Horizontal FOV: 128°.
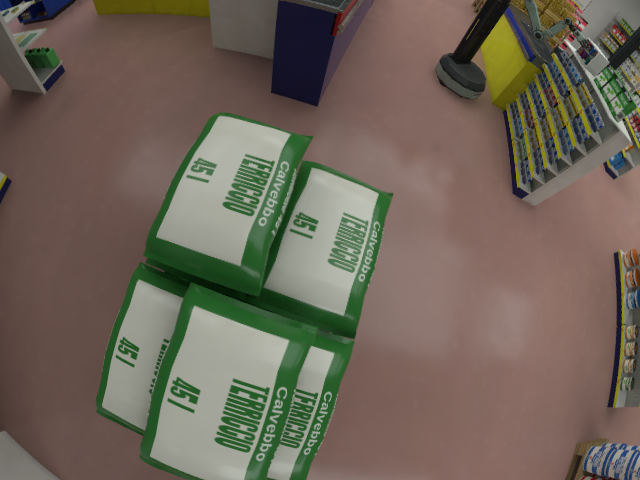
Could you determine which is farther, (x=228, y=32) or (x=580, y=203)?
(x=580, y=203)

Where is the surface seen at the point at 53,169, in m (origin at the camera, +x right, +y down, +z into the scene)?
(-2.149, -0.568, 1.547)

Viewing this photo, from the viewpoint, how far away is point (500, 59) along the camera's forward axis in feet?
8.305

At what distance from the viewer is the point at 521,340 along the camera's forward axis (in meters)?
1.764

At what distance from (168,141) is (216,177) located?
138.2cm

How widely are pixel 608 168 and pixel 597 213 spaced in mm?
1466

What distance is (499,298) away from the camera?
184.0 cm

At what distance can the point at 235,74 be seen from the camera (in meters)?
2.090

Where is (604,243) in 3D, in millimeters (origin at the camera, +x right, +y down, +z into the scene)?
(3677, 45, 2394)

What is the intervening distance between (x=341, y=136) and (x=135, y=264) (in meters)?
1.669

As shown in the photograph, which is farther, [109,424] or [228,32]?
[228,32]

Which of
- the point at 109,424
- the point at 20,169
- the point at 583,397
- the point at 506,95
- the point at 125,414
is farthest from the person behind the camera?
the point at 506,95

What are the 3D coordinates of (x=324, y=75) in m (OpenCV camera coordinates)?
(0.032, -1.154, 1.782)

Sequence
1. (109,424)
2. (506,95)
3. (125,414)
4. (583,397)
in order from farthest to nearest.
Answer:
(506,95)
(583,397)
(109,424)
(125,414)

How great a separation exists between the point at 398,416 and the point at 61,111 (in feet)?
12.153

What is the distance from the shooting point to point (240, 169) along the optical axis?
805 mm

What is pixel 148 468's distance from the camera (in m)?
1.099

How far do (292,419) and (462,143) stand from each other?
98.26 inches

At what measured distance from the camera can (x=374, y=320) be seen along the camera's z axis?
64.59 inches

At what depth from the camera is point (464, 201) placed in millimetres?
2053

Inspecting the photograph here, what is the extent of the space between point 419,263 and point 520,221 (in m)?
1.221

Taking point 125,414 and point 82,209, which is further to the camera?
point 82,209

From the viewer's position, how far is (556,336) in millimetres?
1835
